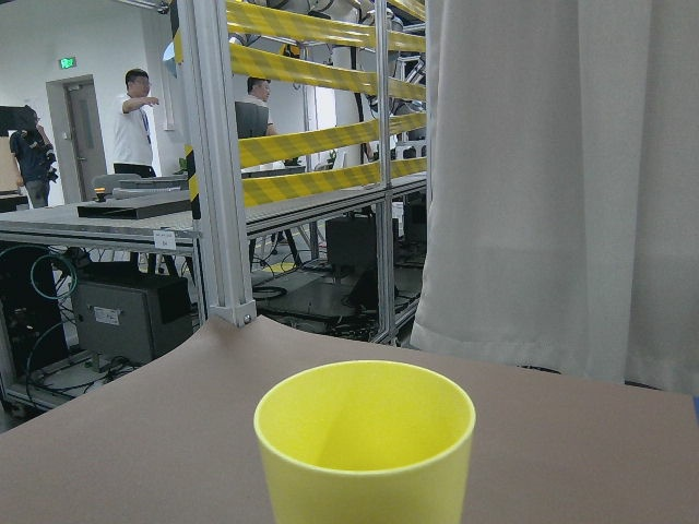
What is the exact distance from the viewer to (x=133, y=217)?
168.2 centimetres

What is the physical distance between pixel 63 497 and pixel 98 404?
0.344ft

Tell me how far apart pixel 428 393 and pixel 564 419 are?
0.183m

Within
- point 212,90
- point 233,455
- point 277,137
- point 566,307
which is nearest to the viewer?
point 233,455

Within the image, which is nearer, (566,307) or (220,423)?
(220,423)

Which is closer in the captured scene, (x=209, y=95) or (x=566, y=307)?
(x=209, y=95)

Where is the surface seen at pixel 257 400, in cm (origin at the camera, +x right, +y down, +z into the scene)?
(-6.9, 10.2, 37.9)

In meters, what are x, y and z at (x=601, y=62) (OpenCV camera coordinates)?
(0.384, -0.307, 0.771)

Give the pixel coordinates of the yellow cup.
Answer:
(367, 437)

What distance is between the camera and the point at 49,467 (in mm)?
312

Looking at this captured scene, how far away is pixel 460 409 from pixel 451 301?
0.857 metres

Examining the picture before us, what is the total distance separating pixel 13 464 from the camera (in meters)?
0.317

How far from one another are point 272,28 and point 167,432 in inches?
59.81

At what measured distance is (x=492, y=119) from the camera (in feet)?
3.108

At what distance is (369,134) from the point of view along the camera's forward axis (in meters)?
2.264

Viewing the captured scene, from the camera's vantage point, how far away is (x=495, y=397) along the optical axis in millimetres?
366

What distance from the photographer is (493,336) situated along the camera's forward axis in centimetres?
102.6

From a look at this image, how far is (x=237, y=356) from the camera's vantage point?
1.482 ft
